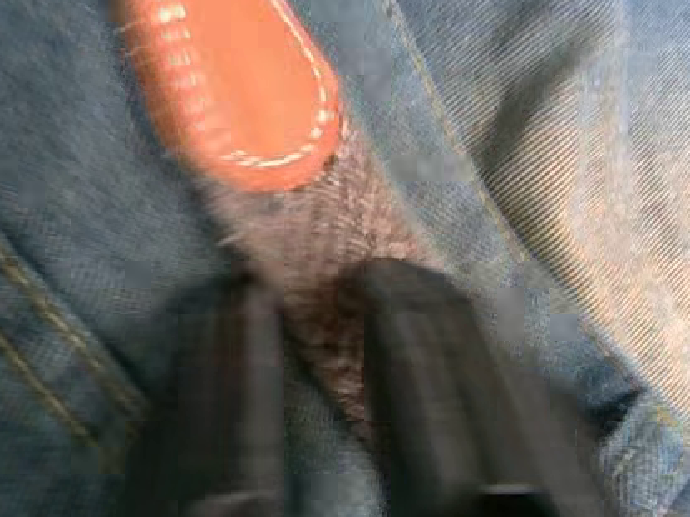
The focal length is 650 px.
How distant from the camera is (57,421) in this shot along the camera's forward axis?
3.24 inches

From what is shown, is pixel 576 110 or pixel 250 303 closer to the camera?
pixel 250 303

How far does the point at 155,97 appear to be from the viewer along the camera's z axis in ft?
0.285

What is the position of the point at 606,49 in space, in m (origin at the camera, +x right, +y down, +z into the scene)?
(0.048, -0.039, 0.122)

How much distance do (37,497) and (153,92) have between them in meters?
0.055

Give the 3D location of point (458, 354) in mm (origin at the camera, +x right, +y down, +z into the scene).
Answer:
(12, 10, 70)

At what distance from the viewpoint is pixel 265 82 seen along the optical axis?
0.091 meters

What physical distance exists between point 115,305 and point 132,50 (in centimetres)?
3.5

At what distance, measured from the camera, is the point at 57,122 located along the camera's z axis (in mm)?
85

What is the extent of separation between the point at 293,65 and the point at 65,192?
37 millimetres

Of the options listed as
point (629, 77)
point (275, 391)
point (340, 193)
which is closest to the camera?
point (275, 391)

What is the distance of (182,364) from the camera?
0.071 metres

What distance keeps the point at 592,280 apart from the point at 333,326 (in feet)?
0.171

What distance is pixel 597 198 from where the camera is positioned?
0.120 metres

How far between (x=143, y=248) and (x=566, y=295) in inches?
2.82

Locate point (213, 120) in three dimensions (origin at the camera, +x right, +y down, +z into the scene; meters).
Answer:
(-0.018, -0.019, 0.088)

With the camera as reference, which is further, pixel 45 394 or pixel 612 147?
pixel 612 147

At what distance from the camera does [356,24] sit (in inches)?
4.23

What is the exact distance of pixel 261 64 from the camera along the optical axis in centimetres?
9.2

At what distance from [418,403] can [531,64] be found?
3.02 inches

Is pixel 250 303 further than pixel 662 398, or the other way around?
pixel 662 398

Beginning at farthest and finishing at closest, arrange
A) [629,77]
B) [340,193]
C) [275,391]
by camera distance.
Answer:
[629,77], [340,193], [275,391]

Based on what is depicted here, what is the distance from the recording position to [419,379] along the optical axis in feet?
0.220
